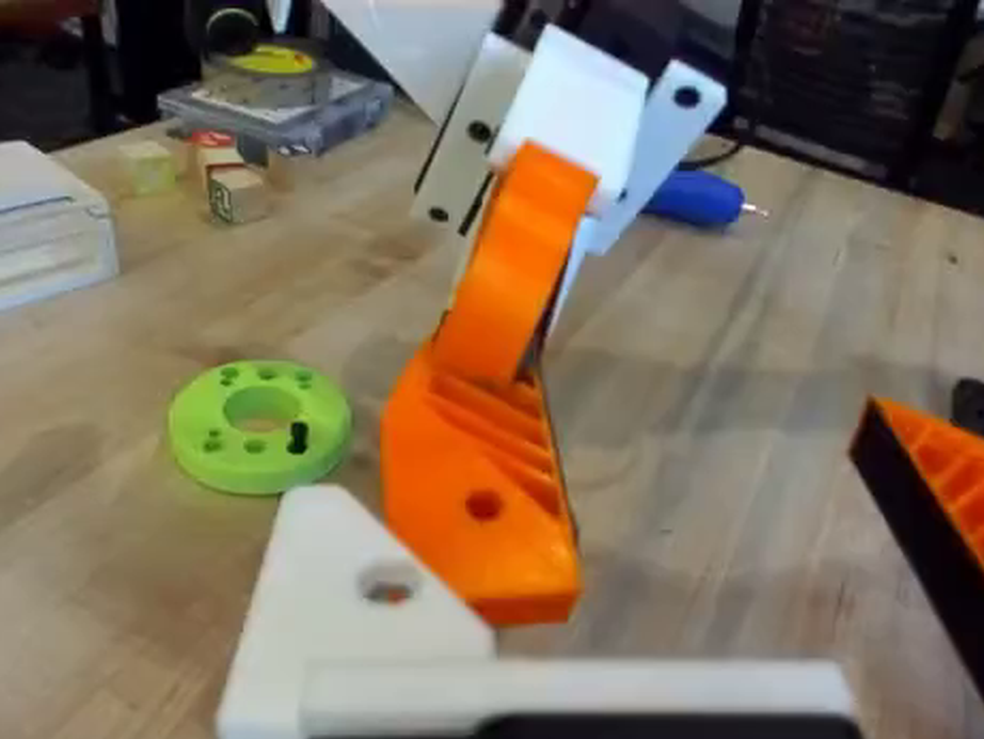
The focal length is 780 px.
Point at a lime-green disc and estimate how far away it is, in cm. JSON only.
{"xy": [259, 415], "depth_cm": 41.3}
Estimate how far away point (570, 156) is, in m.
0.183
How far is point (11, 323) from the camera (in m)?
0.448
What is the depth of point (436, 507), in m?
0.131
